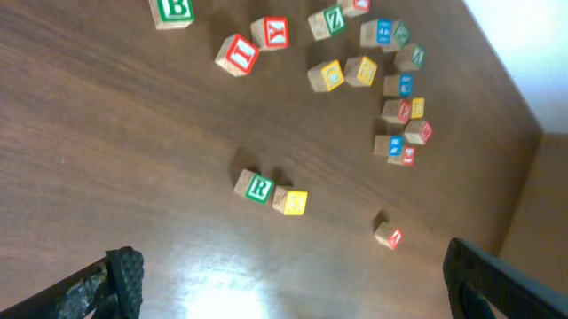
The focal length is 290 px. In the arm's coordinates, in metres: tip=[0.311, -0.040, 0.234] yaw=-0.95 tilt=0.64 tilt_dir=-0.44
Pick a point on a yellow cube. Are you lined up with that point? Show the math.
Yellow cube: at (291, 203)
Spot straight below the gripper: (154, 160)
Gap right in the picture ~ 0.152 m
Gap up in the picture ~ -0.064 m
Picture right, in the arm's axes = (cos(yaw), sin(yaw)) = (cos(-0.95), sin(-0.95)) = (0.582, -0.813)
Picture up, in the arm's axes = (-sin(yaw), cos(yaw)) = (0.813, 0.582)
Move = gap right * picture right + gap up * picture up = 0.152 * (0.582, -0.813) + (-0.064) * (0.813, 0.582) = (0.036, -0.161) m
Target = tip + move = (0.311, -0.040) + (0.036, -0.161) = (0.347, -0.201) m
Distance to move = sqrt(0.036**2 + (-0.161)**2) = 0.165 m
Lined up (within 0.02 m)? 0.165 >= 0.02, so no
